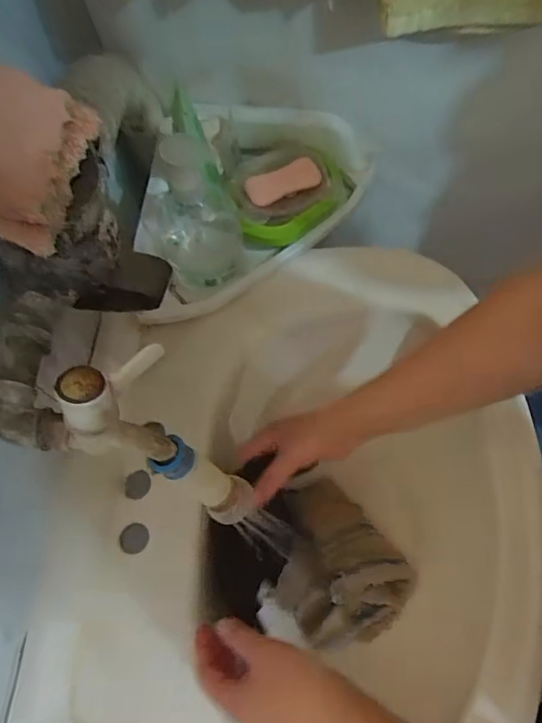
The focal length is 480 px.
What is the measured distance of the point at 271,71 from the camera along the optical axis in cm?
54.3

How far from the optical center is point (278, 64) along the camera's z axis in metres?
0.54

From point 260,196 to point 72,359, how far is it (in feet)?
0.86

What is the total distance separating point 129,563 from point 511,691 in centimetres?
36.4

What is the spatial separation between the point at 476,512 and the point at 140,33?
0.59 meters

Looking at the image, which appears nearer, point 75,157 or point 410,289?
point 75,157

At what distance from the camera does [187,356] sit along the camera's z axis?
1.806 ft

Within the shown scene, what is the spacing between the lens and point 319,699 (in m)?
0.29

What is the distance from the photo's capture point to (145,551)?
1.493ft

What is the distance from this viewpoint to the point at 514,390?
38.2cm

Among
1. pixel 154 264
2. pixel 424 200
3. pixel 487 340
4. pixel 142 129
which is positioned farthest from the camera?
pixel 424 200

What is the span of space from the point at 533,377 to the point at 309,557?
298 millimetres

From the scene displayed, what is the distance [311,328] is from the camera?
1.869 ft

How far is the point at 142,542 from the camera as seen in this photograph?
1.500 feet

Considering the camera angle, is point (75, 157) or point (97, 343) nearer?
point (75, 157)

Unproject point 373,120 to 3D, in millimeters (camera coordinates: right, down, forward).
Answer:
(118, -263, 571)

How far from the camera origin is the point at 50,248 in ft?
1.03

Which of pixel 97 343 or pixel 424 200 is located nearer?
pixel 97 343

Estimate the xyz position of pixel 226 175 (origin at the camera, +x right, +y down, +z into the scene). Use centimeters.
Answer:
(-4.7, -20.5, 58.5)

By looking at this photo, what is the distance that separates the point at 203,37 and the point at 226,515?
46.1cm

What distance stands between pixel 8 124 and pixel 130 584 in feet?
1.21

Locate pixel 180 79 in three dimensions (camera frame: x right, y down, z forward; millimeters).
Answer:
(-93, -294, 570)

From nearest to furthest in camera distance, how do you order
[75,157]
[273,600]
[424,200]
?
[75,157], [273,600], [424,200]
